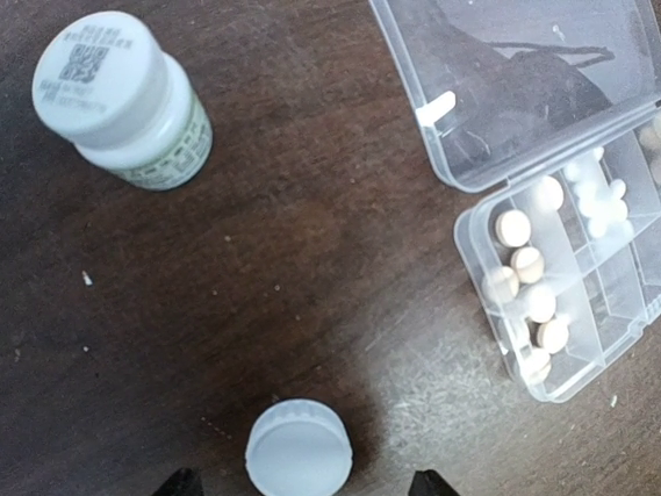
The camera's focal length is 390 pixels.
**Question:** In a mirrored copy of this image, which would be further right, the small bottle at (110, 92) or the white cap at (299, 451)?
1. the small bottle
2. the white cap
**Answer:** 1

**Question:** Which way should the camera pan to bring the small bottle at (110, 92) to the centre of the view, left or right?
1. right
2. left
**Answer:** 2

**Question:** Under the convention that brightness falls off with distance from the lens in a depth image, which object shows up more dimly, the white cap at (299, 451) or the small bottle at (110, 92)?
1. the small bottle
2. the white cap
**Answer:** 2

